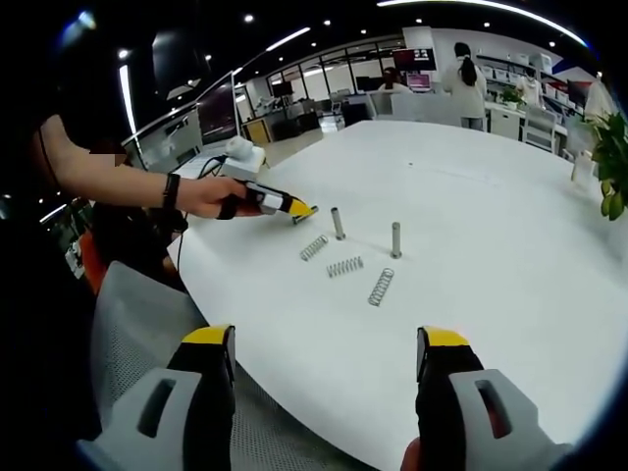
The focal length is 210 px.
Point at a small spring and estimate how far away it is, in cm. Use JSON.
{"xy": [310, 250], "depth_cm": 34.6}
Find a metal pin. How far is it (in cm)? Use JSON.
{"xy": [340, 235], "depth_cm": 34.6}
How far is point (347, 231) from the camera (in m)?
0.363
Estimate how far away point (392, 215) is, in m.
0.366
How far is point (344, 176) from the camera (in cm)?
53.4
